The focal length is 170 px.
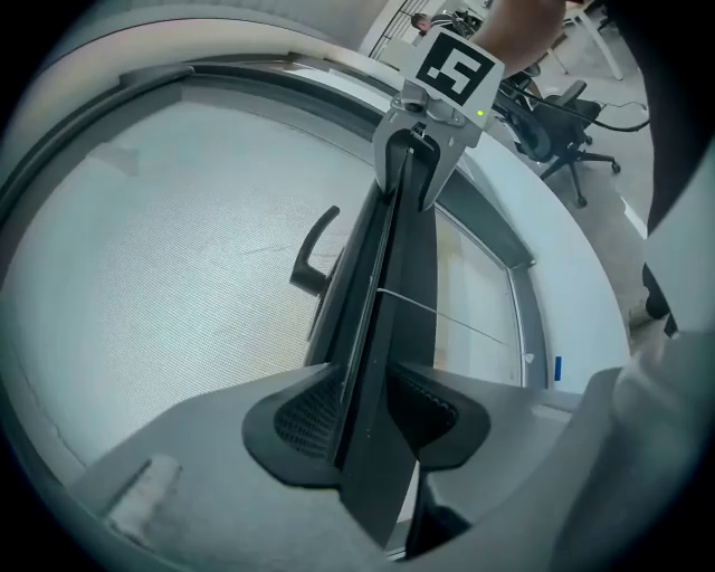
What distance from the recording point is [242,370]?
13.3 centimetres

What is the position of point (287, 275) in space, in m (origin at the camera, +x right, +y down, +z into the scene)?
(-0.085, -0.005, 0.189)

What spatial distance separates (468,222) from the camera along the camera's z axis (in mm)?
467

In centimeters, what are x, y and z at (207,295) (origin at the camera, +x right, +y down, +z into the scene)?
(-16.0, 1.7, 14.1)

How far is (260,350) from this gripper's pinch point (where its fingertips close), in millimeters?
116

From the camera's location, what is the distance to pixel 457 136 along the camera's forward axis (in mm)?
140

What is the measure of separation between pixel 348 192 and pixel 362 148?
16.9 centimetres

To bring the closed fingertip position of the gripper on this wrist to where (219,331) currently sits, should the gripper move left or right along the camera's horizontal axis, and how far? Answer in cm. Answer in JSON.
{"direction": "left", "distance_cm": 14.8}

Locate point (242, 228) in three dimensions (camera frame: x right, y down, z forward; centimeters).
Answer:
(-14.9, -6.5, 18.4)

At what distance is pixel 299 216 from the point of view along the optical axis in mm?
229

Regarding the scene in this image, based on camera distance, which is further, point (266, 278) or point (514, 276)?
point (514, 276)

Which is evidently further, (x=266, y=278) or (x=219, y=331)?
(x=266, y=278)

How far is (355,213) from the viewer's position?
278mm

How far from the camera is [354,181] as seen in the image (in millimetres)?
318

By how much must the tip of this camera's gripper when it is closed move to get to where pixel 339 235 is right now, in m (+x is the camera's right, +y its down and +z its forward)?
(-0.039, -0.119, 0.134)

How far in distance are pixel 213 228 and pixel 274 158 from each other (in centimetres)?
18.6

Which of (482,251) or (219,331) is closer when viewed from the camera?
(219,331)

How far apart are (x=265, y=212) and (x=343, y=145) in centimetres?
29.3

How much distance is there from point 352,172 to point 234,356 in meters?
0.381

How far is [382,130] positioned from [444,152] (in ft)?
0.261

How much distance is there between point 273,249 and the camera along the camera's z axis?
19.3 centimetres

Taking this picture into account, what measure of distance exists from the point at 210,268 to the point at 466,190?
576 millimetres

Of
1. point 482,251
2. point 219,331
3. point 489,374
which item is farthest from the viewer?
point 482,251

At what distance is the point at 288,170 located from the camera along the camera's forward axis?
0.256 m

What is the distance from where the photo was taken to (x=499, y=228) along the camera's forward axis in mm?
445

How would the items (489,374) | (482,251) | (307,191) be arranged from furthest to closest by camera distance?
(482,251) → (489,374) → (307,191)

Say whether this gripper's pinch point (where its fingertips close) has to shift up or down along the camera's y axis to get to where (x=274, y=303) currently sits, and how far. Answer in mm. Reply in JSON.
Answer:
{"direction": "up", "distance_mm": 27}
